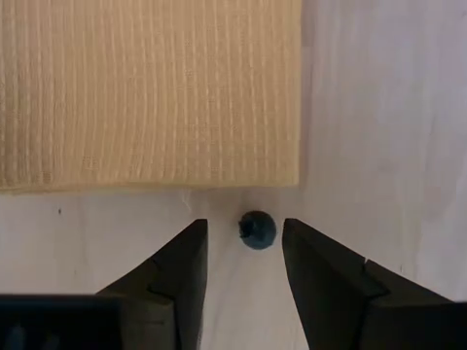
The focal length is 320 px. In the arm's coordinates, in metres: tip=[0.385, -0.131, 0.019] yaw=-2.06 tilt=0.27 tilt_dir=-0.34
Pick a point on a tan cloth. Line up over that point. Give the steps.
Tan cloth: at (65, 93)
Where the gripper would land: (236, 219)
Gap right in the picture ≈ -0.055 m
Gap up in the picture ≈ 0.046 m
Picture right, in the arm's axes = (cos(yaw), sin(yaw)) = (cos(-2.06), sin(-2.06)) = (-0.470, -0.883)
Picture up, in the arm's axes = (-sin(yaw), cos(yaw)) = (0.883, -0.470)
Move = gap right × picture right + gap up × picture up = -0.055 × (-0.470, -0.883) + 0.046 × (0.883, -0.470) = (0.066, 0.027) m
Target = tip + move = (0.385, -0.131) + (0.066, 0.027) = (0.451, -0.104) m
Distance to move = √(0.066² + 0.027²) = 0.071 m
Lined up before the move (within 0.02 m)? 0.071 ≥ 0.02, so no
